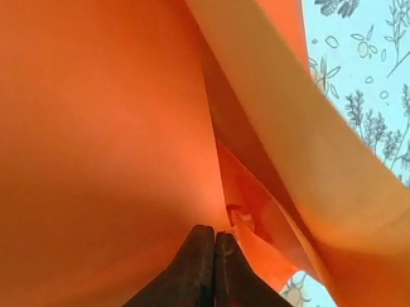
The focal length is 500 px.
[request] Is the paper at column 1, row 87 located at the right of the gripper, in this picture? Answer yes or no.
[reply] No
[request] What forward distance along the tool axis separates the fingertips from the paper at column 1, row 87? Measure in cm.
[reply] ~3.1 centimetres
